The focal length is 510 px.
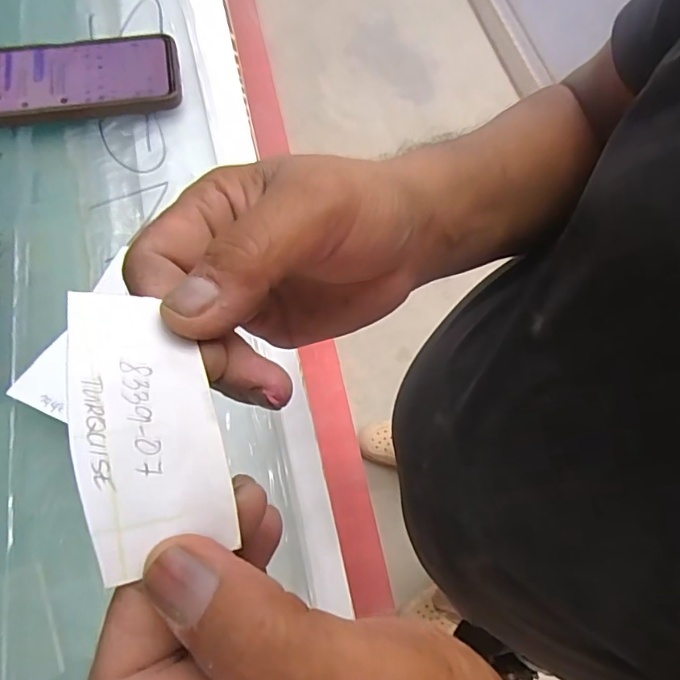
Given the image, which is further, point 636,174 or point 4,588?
point 4,588

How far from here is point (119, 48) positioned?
1.482 feet

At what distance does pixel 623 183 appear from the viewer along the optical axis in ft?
0.76

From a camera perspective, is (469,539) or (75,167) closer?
(469,539)

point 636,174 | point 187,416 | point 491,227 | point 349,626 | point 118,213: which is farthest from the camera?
point 118,213

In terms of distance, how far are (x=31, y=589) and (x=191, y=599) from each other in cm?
25.4

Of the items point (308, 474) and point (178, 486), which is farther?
point (308, 474)

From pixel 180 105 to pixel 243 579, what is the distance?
0.43 meters

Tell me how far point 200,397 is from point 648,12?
0.30m

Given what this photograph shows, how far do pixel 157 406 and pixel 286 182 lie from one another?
3.17 inches

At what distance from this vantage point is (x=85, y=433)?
129 millimetres

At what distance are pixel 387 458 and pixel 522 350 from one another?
112.6cm

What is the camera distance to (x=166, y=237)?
168 mm

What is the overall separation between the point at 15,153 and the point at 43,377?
0.20 metres

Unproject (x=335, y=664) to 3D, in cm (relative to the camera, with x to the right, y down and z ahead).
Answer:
(-0.1, 7.1, 10.7)

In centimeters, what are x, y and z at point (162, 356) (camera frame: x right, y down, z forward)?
(-5.1, 0.5, 14.8)

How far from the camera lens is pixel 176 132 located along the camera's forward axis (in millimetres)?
446

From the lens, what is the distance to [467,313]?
35.5cm

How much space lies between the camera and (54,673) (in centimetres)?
27.7

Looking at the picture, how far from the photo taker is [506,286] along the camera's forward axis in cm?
33.3

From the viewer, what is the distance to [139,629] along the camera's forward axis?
11.7cm

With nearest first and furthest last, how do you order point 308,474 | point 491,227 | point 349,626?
point 349,626, point 491,227, point 308,474

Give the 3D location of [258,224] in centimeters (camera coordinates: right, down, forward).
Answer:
(-2.5, -3.5, 15.8)
